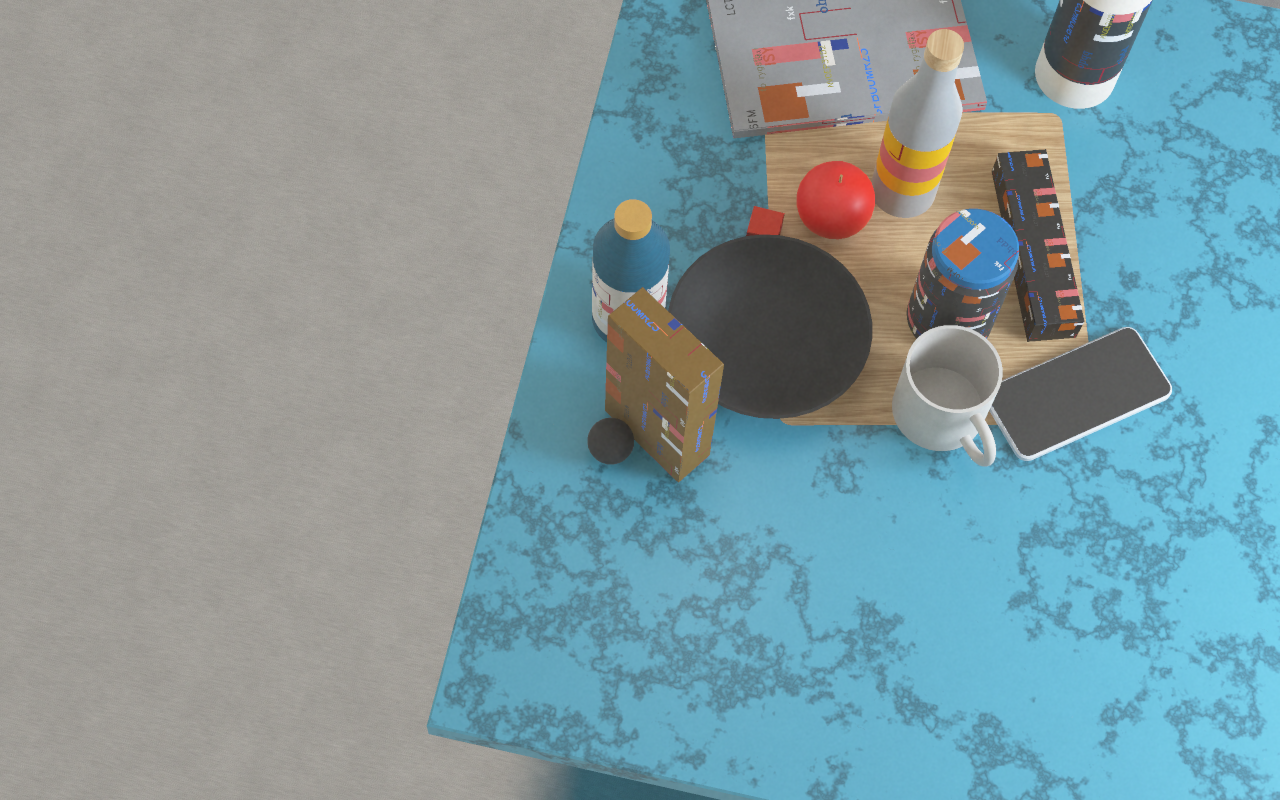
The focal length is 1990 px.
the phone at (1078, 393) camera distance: 1.73 metres.
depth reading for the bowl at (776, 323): 1.75 metres.
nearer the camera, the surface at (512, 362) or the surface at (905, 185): The surface at (905, 185).
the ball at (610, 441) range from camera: 1.66 metres.
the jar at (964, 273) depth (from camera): 1.62 metres.
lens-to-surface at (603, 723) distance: 1.60 metres.
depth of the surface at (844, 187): 1.74 metres.
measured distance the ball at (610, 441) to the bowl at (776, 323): 0.20 metres.
